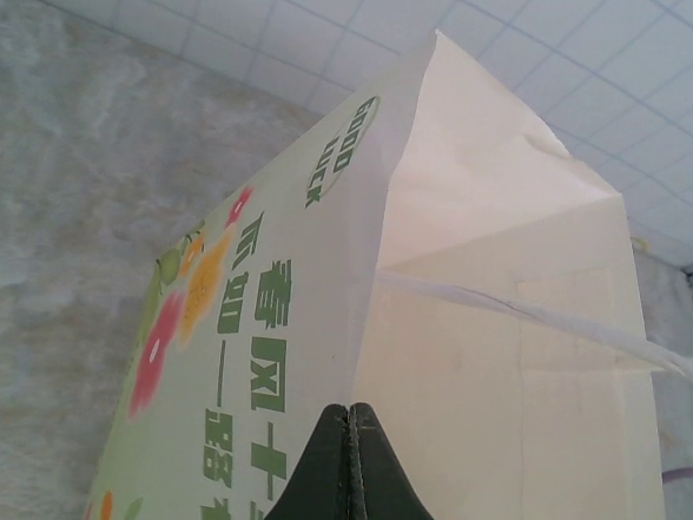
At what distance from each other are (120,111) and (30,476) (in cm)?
32.7

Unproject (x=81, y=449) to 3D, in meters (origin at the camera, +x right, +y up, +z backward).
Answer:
(-0.191, -0.137, -0.325)

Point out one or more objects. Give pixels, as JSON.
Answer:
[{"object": "thin white handle", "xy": [532, 314]}]

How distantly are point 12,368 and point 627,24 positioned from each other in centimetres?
63.2

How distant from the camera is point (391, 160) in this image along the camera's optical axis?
0.12m

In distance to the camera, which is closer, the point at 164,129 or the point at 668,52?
the point at 164,129

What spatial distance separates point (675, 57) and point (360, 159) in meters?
0.54

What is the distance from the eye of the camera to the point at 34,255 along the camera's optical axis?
0.36 meters

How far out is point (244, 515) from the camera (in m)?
0.11

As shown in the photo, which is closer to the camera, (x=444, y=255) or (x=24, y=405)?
(x=444, y=255)

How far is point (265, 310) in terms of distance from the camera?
138mm

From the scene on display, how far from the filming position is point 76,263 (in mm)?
375

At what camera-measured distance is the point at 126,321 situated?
0.37 m

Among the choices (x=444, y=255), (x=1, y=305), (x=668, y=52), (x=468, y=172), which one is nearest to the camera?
(x=468, y=172)

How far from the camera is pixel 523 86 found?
54.4 centimetres

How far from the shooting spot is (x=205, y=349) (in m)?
0.16

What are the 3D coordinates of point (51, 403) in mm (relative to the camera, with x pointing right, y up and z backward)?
(-215, -104, -328)

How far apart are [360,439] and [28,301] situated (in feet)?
1.21
